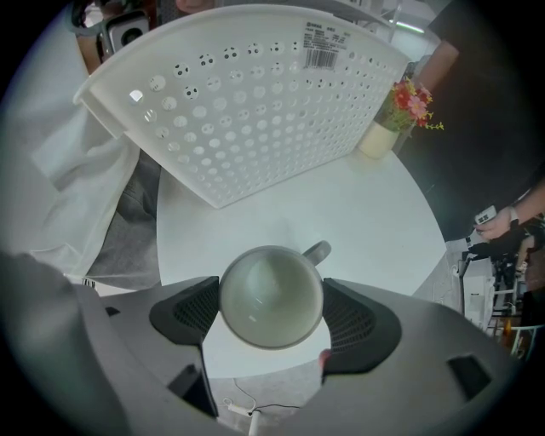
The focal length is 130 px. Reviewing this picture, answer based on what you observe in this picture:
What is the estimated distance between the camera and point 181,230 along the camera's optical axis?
20.6cm

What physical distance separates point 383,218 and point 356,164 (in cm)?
12.9

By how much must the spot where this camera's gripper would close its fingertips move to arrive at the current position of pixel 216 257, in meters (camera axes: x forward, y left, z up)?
(0.086, 0.079, -0.015)

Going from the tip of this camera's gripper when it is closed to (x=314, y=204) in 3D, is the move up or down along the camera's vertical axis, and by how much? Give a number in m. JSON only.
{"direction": "up", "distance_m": 0.072}

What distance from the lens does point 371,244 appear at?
0.190m

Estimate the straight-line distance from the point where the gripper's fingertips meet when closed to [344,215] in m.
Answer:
0.180

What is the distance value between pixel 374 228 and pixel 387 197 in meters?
0.089

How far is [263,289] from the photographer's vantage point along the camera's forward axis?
8.8cm

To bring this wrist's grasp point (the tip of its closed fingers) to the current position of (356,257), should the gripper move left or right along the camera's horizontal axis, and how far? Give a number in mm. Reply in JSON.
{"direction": "right", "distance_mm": 151}

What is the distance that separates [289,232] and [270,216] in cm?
4.0

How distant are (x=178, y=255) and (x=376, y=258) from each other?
34.9cm

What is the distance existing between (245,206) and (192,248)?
11.8 cm

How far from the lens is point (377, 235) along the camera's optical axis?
195 millimetres

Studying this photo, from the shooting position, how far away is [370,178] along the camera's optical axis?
233mm

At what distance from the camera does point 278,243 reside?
198 mm

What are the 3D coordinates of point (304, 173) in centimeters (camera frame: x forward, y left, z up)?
(23.6, -6.6, 8.1)

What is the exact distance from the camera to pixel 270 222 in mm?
208

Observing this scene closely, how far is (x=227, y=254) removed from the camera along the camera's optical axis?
0.194 m

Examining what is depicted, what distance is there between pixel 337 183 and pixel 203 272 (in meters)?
0.289

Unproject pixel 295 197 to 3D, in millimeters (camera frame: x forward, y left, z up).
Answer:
(221, -45, 32)

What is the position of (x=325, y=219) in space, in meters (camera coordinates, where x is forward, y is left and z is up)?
(0.207, -0.094, -0.006)

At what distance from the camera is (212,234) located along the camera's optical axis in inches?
8.02
